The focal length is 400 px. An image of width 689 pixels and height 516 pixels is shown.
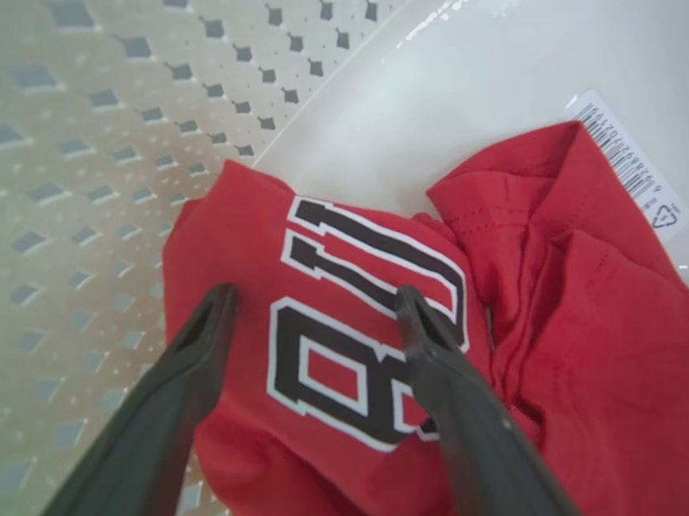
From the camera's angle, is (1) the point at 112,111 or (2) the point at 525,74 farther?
(2) the point at 525,74

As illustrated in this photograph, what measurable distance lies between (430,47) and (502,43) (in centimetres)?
2.9

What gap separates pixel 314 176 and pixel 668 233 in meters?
0.16

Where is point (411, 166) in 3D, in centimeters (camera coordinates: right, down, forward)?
(3.0, -4.0, 18.1)

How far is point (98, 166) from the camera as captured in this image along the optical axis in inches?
4.63

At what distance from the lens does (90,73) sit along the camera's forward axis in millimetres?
99

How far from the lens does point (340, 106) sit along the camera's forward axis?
6.88 inches

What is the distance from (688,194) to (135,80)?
22.0cm

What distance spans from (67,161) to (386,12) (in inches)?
5.20

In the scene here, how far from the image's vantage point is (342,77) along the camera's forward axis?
17.2 cm

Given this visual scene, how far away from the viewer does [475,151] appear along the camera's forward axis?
0.588 ft

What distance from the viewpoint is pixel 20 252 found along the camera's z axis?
0.10 metres

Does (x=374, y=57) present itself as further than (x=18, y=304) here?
Yes

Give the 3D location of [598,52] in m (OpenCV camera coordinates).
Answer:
(0.104, -0.084, 0.171)

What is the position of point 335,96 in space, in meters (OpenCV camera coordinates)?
(-0.004, -0.069, 0.174)

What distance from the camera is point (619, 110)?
0.18 m

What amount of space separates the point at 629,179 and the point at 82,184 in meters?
0.21

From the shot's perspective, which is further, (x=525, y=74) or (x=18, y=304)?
(x=525, y=74)

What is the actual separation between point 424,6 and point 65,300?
17.2cm

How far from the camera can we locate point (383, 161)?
181mm

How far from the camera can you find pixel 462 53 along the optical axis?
0.17 meters
